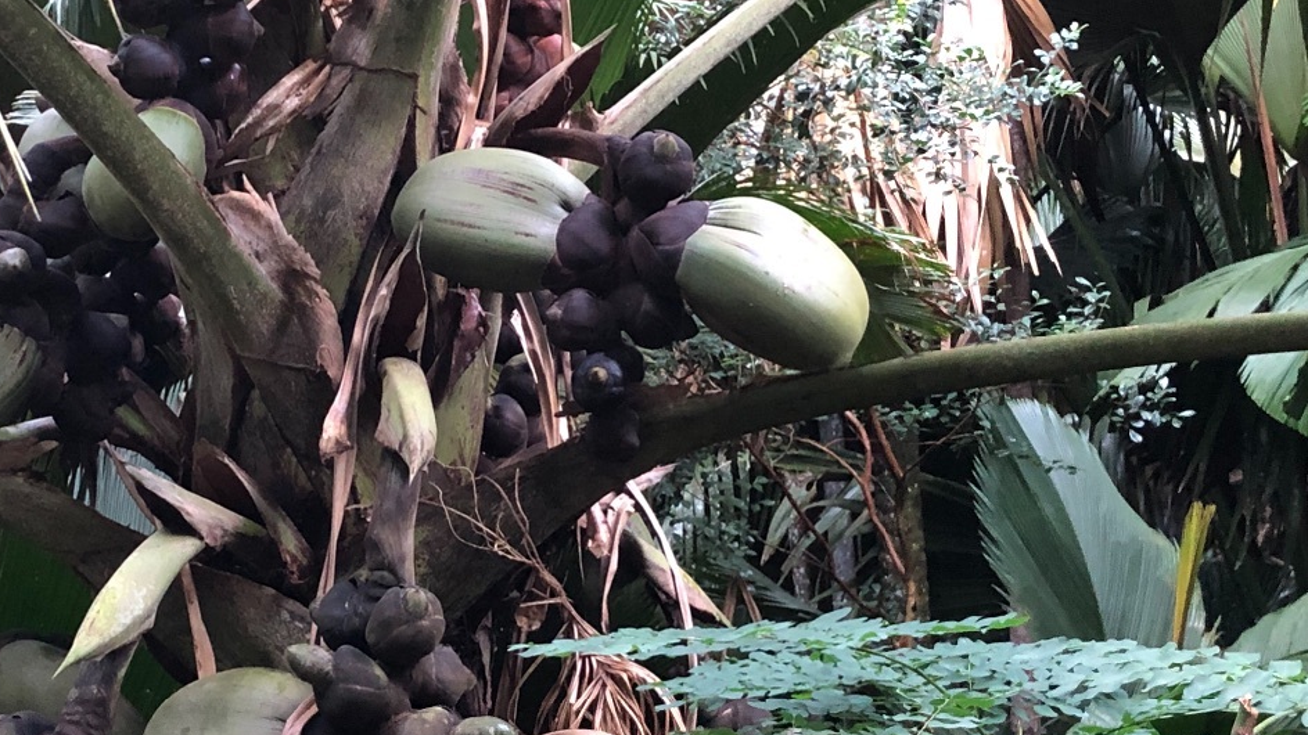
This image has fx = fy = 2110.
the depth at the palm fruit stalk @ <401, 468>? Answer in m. The palm fruit stalk @ <401, 468> sits about 3.53 m away.
